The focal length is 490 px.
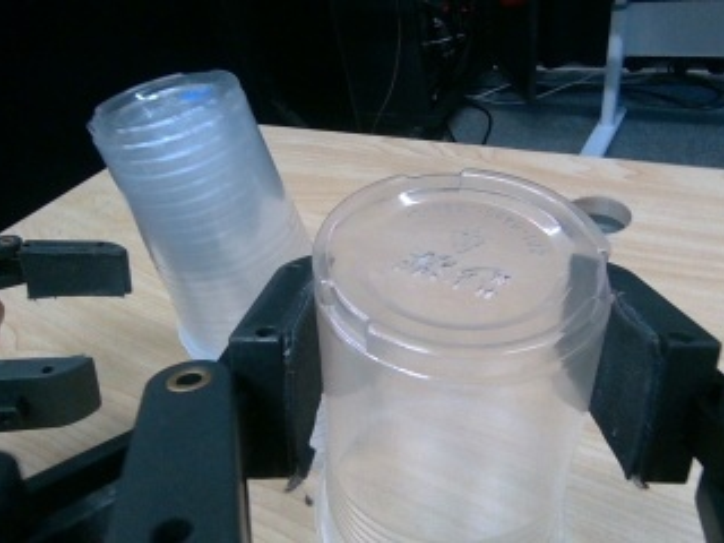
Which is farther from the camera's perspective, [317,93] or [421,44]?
[317,93]

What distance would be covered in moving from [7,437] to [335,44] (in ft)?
4.984

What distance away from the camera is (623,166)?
1.304 ft

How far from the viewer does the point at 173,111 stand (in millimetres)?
159

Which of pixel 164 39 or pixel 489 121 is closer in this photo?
pixel 164 39

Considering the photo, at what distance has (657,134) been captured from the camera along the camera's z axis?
150.4 cm

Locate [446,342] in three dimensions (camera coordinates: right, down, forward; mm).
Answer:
(12, 10, 70)

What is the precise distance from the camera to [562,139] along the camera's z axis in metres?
1.609

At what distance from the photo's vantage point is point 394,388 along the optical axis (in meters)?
0.075

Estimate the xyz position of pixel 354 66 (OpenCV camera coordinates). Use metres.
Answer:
(-0.022, -0.672, 1.616)

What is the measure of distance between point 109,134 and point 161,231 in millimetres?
34

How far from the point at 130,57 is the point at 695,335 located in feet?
4.445

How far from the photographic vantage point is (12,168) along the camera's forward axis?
0.986 m

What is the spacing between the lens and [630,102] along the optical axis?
1.682 metres

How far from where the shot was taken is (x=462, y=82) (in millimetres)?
1855

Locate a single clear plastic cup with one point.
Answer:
(458,363)

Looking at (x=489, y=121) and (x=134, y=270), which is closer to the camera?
(x=134, y=270)

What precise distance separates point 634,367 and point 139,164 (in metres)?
0.151
